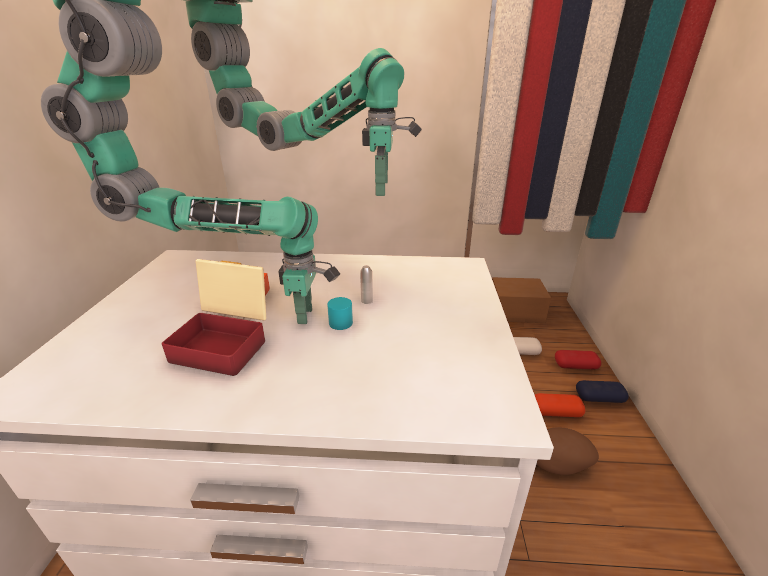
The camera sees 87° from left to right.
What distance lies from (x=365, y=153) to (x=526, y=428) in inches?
80.24

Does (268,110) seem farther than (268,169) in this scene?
No

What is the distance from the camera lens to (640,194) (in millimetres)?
1781

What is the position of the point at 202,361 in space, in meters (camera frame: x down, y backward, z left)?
(0.143, -0.785, 0.353)

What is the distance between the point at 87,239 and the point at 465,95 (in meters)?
1.90

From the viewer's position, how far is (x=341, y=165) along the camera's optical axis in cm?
244.0

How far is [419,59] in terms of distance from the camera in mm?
2143

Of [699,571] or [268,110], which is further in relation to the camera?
[699,571]

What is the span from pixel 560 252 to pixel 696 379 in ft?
4.21

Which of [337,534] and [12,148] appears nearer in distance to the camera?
[337,534]

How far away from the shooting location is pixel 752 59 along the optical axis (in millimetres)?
1276

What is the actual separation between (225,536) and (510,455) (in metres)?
0.58

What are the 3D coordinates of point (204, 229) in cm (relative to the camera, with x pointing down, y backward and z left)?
(-12.8, -88.6, 39.4)

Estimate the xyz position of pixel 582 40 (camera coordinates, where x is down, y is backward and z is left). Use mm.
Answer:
(-930, -1518, -746)

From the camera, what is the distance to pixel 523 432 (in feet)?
2.19

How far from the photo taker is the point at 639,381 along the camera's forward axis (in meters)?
1.83

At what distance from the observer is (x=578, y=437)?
1.55m

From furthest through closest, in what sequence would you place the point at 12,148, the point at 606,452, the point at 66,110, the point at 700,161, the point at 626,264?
1. the point at 626,264
2. the point at 606,452
3. the point at 700,161
4. the point at 12,148
5. the point at 66,110

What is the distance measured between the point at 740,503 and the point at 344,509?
4.393 feet

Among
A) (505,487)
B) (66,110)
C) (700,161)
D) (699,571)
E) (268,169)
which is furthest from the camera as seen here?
(268,169)

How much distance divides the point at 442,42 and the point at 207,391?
209.2cm

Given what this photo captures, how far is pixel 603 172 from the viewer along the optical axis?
5.726 ft

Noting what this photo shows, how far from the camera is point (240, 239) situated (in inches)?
107.14
